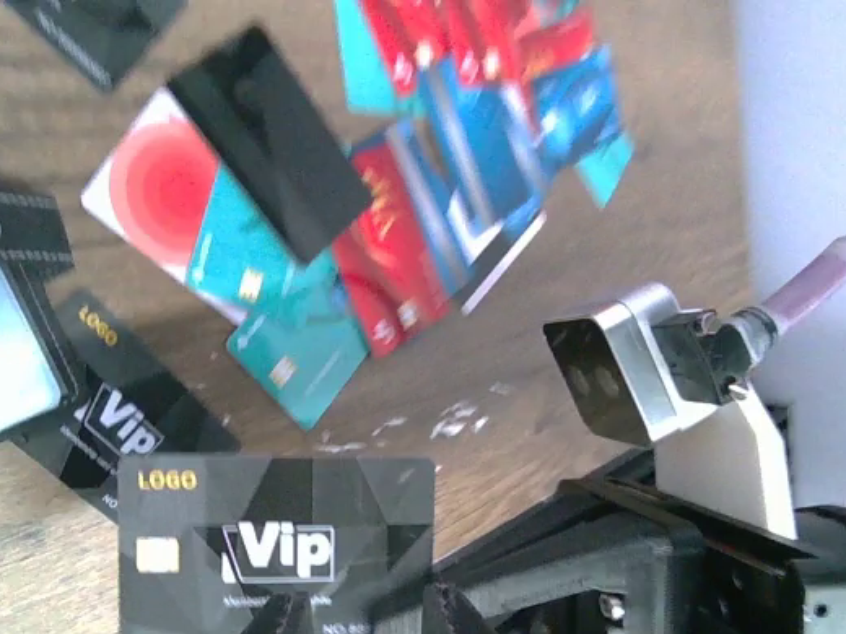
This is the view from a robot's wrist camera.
Splitting the image down the middle, would the right piece hold more or less of the red circle than the left piece?
a: less
b: more
Answer: a: less
To centre the glossy black card seen at <239, 93>, which direction would be counterproductive to pan, left or right?
a: left
b: right
Answer: b: right
If this photo were mirrored left to right, would the red circle end up on the left half?
a: yes
b: no
Answer: b: no
